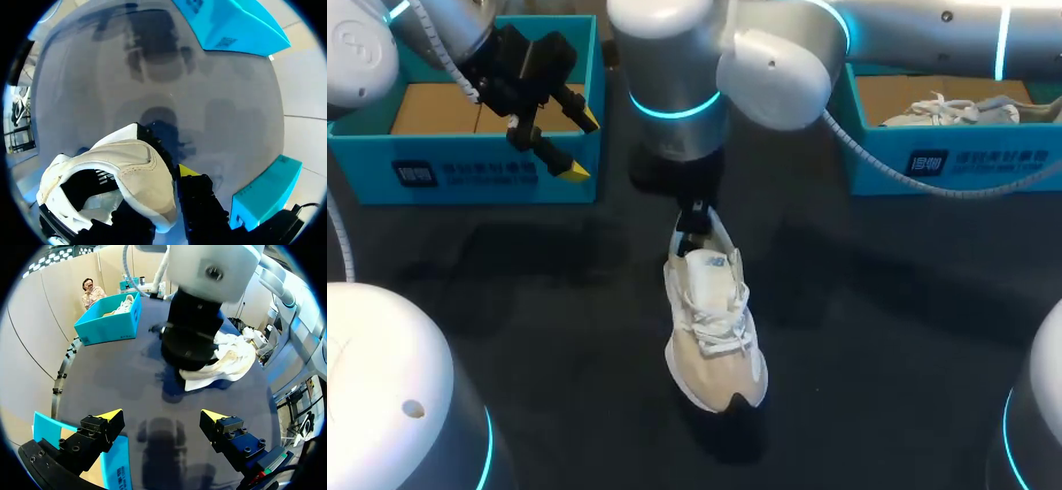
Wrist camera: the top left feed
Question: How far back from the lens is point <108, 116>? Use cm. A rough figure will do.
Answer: 18 cm

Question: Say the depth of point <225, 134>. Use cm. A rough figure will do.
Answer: 21 cm

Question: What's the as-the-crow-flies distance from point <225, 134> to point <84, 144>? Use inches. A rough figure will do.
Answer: 12 in

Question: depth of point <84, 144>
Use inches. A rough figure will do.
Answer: 7 in

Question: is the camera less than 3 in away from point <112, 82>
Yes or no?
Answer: no

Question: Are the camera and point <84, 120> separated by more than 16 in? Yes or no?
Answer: no

